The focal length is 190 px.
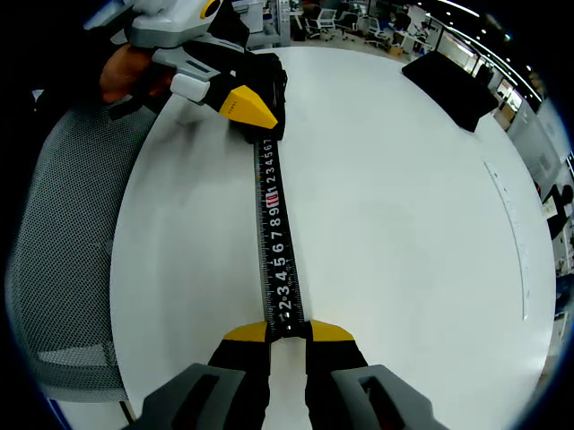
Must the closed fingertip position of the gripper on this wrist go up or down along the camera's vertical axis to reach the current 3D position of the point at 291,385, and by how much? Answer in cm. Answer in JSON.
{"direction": "down", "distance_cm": 5.7}

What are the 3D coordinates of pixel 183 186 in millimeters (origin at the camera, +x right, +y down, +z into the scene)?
(-105, -40, 166)

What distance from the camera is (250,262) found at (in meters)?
0.139

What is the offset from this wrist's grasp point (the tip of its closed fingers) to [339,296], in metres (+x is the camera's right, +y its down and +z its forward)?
(0.033, -0.011, 0.002)

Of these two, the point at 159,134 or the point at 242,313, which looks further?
the point at 159,134

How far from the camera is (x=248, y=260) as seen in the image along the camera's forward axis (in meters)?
0.140

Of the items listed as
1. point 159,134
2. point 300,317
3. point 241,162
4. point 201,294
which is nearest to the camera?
point 300,317

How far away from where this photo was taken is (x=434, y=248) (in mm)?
135

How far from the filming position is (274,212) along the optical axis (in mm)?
135

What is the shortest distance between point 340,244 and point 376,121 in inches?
6.36

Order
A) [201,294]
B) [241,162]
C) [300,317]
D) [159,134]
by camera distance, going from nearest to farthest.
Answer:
[300,317]
[201,294]
[241,162]
[159,134]

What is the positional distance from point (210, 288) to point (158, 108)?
14.17 inches

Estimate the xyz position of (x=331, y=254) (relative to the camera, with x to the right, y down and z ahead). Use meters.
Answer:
(0.032, 0.021, 0.138)

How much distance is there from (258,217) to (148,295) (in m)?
0.127

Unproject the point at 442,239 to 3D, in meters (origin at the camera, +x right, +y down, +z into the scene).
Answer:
(0.146, 0.012, 0.137)

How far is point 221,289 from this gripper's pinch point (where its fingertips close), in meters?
0.057

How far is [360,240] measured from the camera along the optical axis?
141mm

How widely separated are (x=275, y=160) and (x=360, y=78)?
0.236 metres

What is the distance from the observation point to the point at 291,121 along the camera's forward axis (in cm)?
18.8

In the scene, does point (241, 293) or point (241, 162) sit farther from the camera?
point (241, 162)

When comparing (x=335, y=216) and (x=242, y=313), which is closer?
(x=242, y=313)

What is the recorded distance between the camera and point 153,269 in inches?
5.50

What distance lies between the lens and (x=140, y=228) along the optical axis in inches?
6.10

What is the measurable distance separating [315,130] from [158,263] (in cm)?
20.5

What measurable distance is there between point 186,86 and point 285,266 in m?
0.163

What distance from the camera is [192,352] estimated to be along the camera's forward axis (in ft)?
0.376

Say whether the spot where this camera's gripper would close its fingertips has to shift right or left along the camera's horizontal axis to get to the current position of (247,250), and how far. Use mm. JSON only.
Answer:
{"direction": "left", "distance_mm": 36}
